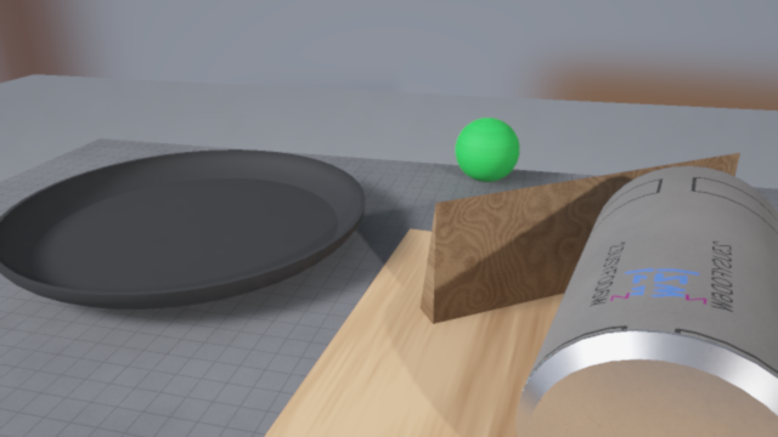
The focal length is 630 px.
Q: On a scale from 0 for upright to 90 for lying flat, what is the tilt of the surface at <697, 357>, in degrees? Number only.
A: 45
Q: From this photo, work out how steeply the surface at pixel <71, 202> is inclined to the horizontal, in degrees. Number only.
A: 37
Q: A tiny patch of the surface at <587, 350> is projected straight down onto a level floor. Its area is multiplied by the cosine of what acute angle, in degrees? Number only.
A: 55
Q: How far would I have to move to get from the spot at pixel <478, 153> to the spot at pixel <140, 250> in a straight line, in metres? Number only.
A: 0.19
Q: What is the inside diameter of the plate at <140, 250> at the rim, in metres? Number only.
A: 0.17
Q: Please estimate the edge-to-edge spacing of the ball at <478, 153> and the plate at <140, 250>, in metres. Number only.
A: 0.07
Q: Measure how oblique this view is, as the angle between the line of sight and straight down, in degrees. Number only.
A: 66
